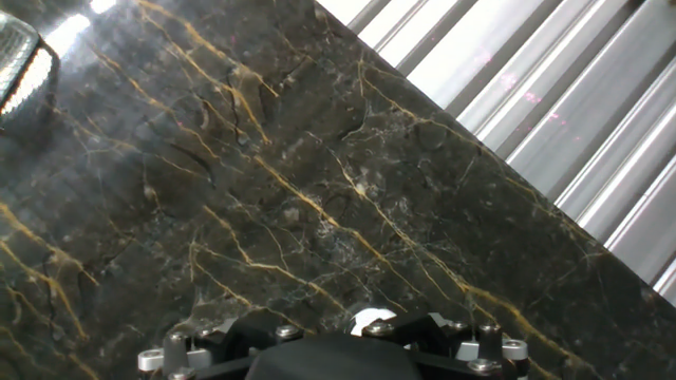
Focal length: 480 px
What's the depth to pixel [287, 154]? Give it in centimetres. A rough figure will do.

It's about 28 cm away.

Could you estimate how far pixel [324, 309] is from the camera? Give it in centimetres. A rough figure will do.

I'd estimate 27 cm.

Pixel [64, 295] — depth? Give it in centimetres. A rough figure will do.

Maybe 27 cm.

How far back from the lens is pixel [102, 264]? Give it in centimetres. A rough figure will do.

Maybe 27 cm.

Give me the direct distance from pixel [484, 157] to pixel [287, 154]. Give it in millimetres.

They're about 119 mm apart.

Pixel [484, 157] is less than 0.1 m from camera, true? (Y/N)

N

